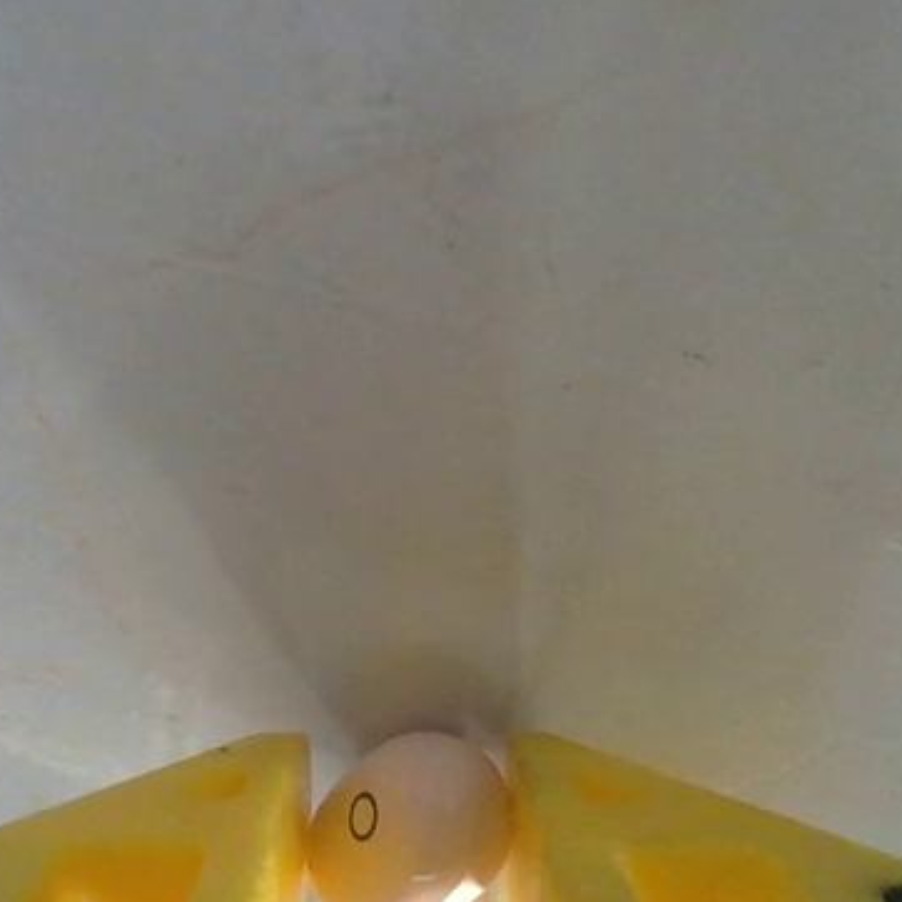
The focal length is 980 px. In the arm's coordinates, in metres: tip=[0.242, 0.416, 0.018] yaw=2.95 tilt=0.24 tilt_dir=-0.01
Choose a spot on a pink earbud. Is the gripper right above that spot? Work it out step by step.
Pink earbud: pixel (407, 833)
Going straight down, the gripper lands at: (410, 781)
Error right in the image ≈ 0.002 m
Error up in the image ≈ 0.004 m
Image right, in the arm's axes = (cos(yaw), sin(yaw)) = (cos(2.95), sin(2.95)) = (-0.982, 0.190)
Image up, in the arm's axes = (-sin(yaw), cos(yaw)) = (-0.190, -0.982)
Move = error right × image right + error up × image up = 0.002 × (-0.982, 0.190) + 0.004 × (-0.190, -0.982) = (-0.003, -0.004) m
New position = tip + move = (0.242, 0.416) + (-0.003, -0.004) = (0.239, 0.412) m
Length of the move = √((-0.003)² + (-0.004)²) = 0.005 m
Lined up (within 0.02 m)? 0.005 < 0.02, so yes
